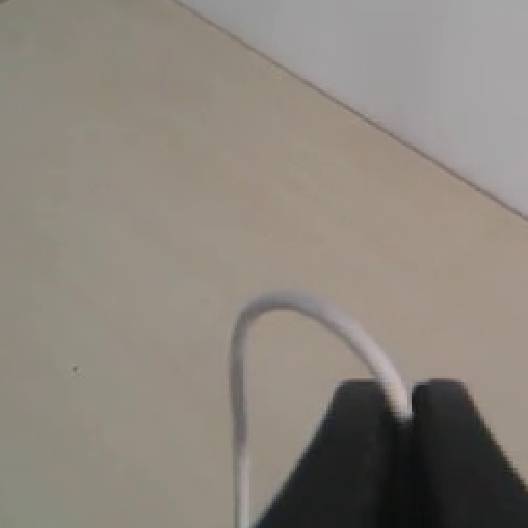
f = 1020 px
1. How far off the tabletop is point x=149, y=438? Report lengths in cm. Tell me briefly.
It's 0.0 centimetres up.
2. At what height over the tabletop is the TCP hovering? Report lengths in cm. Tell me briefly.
The drop is 46.8 centimetres.
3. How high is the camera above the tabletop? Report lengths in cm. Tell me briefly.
The camera is at 57.3 centimetres.
